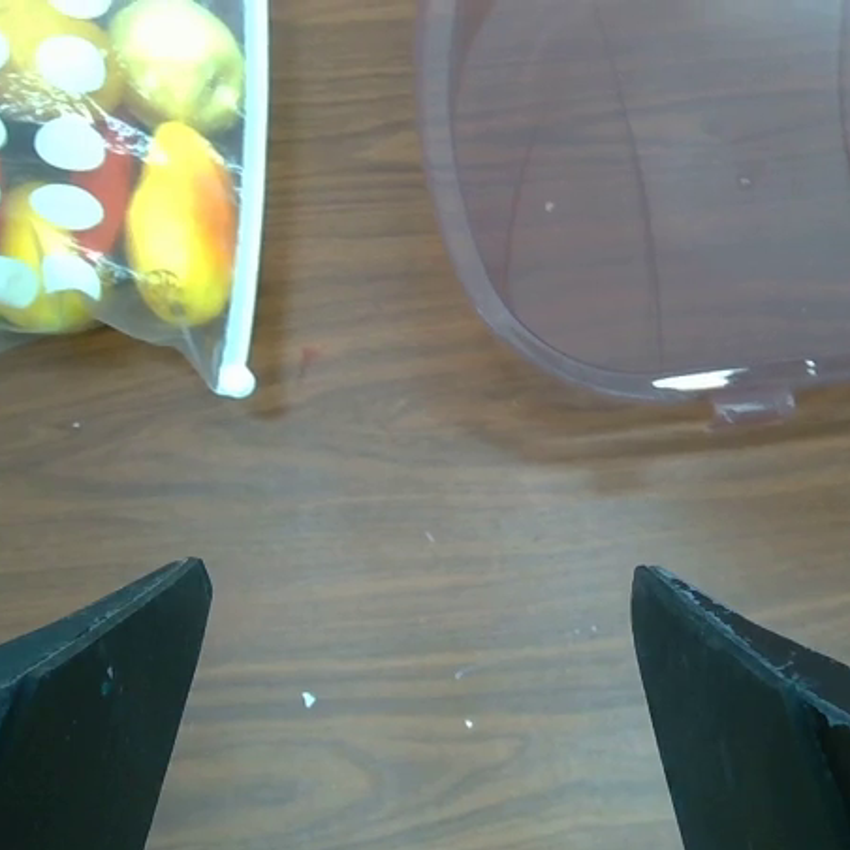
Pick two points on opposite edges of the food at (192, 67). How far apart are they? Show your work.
True size: about 6.3 cm
Edges: (125, 67), (243, 67)
Size in the image = 243 - 125 = 118 px
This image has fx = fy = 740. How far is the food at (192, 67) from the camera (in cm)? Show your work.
Depth = focal length * true size / size in the image = 740 * 6.3 / 118 = 39.5 cm
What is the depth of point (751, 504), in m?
0.426
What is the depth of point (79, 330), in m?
0.392
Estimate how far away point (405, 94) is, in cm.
46.5
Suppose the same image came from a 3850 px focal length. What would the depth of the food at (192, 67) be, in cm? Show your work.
Depth = focal length * true size / size in the image = 3850 * 6.3 / 118 = 205.6 cm
